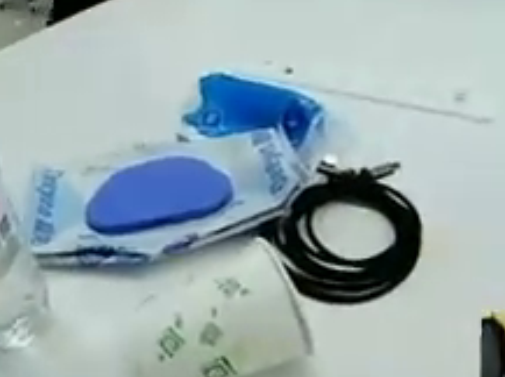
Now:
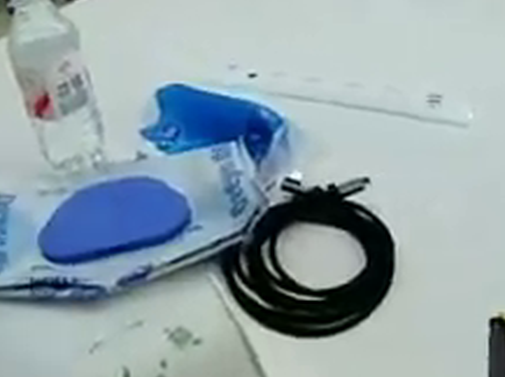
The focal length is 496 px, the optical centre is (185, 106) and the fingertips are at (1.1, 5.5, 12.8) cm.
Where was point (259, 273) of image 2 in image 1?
[296, 244]
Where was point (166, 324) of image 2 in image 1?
[215, 277]
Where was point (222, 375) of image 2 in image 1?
[267, 326]
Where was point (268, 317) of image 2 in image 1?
[305, 284]
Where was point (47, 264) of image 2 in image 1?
[93, 234]
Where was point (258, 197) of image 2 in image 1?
[297, 176]
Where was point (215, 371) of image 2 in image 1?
[261, 321]
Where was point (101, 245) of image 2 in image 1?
[146, 217]
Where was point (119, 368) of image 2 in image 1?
[171, 315]
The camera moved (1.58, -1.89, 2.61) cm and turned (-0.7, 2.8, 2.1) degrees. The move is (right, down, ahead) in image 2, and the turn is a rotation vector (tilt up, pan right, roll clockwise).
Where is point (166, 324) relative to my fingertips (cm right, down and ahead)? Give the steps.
Same point in image 1: (215, 277)
Lens distortion: too large to triangulate
Depth ≈ 21.3 cm
Right of the camera ≈ -0.9 cm
Down from the camera ≈ 10.1 cm
Offset = (right, down, depth) - fingertips = (-0.9, 10.1, 21.3) - (1.1, 5.5, 12.8) = (-2.0, 4.6, 8.5) cm
Between the fingers? no
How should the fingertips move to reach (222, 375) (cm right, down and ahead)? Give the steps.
Same point in image 1: (267, 326)
Lens distortion: too large to triangulate
Depth ≈ 19.3 cm
Right of the camera ≈ 1.6 cm
Down from the camera ≈ 11.7 cm
Offset = (right, down, depth) - fingertips = (1.6, 11.7, 19.3) - (1.1, 5.5, 12.8) = (0.5, 6.2, 6.5) cm
Between the fingers? no
